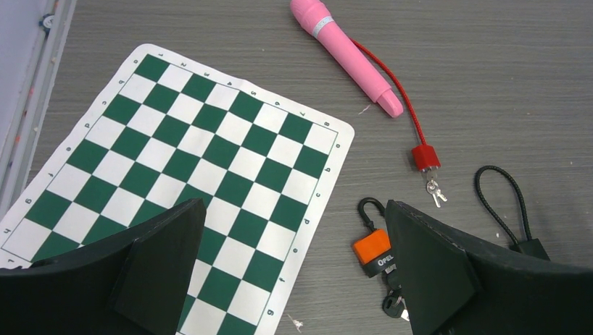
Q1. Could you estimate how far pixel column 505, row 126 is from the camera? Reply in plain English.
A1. It's roughly 18.0 inches from the lens.

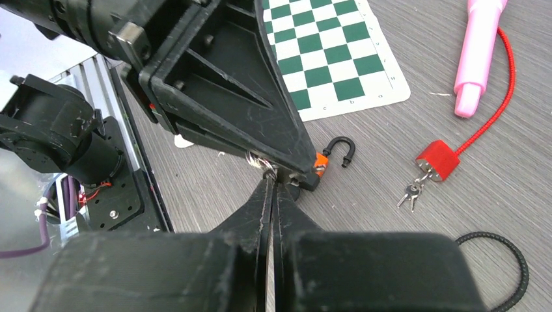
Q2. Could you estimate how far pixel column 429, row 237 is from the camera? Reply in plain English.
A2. It's roughly 1.4 inches from the lens.

